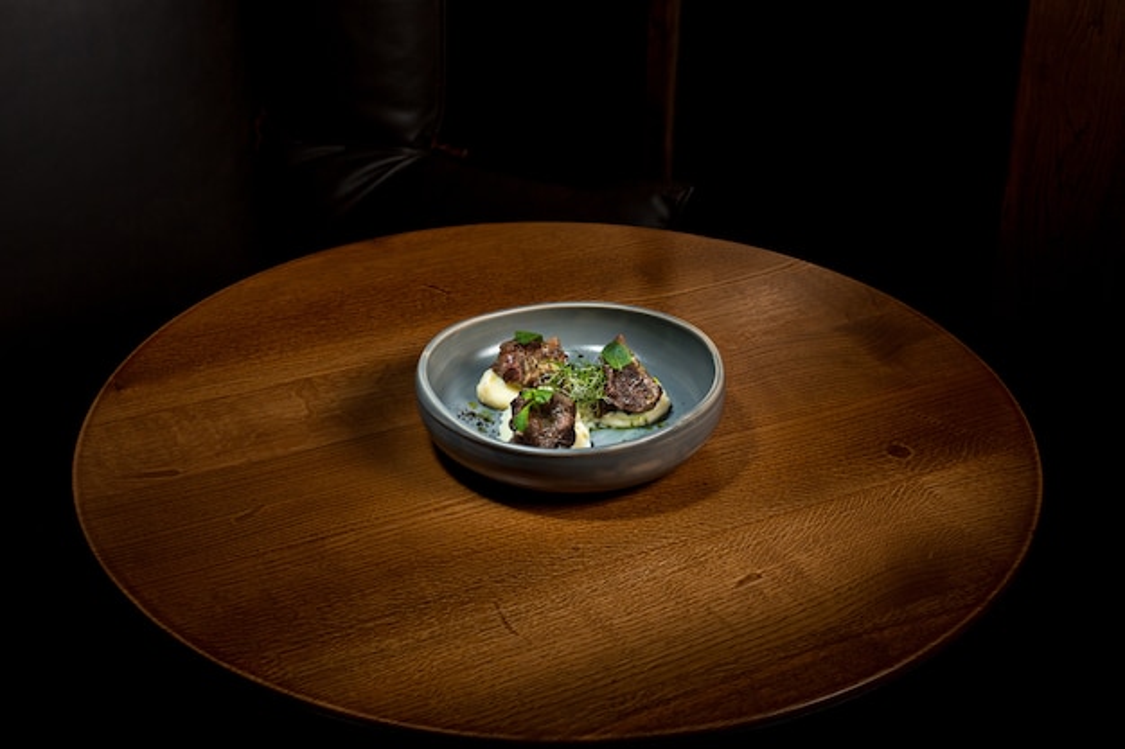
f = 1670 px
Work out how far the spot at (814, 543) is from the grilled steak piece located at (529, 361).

about 24.6 centimeters

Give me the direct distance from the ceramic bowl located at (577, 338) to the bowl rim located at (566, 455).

about 22.1 centimeters

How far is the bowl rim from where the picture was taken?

about 104.2 centimeters

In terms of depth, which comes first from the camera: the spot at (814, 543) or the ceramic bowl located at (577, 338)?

the spot at (814, 543)

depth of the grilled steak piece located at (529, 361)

about 116.8 centimeters

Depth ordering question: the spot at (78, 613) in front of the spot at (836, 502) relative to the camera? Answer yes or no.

no

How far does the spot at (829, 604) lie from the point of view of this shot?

about 100.3 centimeters

